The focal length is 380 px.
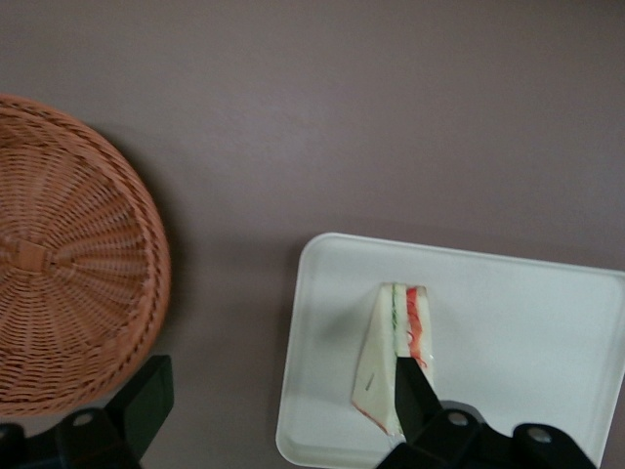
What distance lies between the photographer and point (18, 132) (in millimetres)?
343

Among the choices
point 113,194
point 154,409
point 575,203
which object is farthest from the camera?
point 575,203

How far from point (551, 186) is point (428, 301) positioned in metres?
0.18

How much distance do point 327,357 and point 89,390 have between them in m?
0.23

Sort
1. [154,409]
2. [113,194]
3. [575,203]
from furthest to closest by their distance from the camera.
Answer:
[575,203]
[113,194]
[154,409]

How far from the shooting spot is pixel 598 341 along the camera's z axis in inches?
16.68

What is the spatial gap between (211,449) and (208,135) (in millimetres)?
347

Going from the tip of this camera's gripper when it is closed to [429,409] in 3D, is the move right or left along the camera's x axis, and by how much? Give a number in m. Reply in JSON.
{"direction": "right", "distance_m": 0.046}

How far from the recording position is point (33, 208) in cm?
36.9

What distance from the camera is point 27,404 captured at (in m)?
0.36

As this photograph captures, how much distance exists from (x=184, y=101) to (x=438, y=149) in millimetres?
261

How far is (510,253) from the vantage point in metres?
0.41

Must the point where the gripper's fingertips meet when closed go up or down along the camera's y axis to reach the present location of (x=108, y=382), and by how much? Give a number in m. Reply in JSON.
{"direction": "down", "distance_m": 0.081}

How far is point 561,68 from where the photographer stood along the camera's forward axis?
0.38 metres

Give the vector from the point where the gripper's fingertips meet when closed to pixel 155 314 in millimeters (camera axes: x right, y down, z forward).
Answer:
(-132, 15, 178)

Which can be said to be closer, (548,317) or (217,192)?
(217,192)

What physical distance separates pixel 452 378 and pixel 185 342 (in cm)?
29.9

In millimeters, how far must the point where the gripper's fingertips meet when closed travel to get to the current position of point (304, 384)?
276

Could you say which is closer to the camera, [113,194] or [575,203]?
[113,194]

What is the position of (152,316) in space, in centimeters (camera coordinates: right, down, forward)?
(-14.8, 7.0, 34.3)

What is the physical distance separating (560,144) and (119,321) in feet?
1.61

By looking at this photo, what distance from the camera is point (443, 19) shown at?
0.37 m

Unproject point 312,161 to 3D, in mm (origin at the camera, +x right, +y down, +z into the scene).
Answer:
(-3, -79, 387)

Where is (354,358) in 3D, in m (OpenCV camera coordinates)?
(0.044, 0.130, 0.417)

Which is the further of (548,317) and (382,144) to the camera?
(548,317)

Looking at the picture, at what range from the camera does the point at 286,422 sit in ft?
1.38

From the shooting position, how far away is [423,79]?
0.38 m
